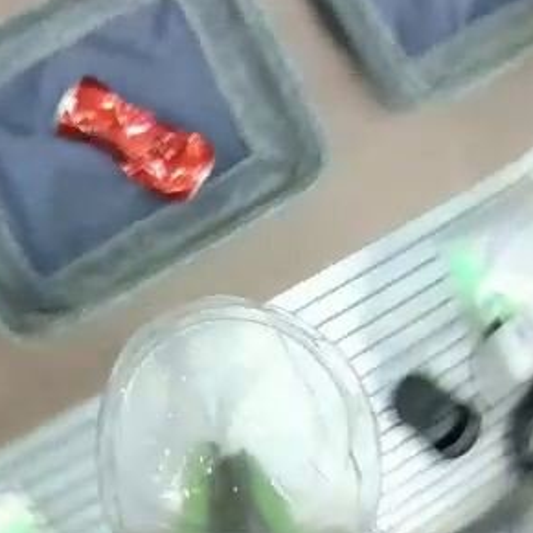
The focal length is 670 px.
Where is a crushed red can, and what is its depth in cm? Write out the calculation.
Position in the image: (168, 160)
Edges: (62, 101), (204, 177)
Size in the image = sqrt((204 - 62)^2 + (177 - 101)^2) = 161 px
Real size: about 12.4 cm
Distance = focal length * real size / size in the image = 670 * 12.4 / 161 = 51.6 cm
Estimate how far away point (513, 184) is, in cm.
77.2
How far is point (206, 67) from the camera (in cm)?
52.6
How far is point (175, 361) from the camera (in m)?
0.115
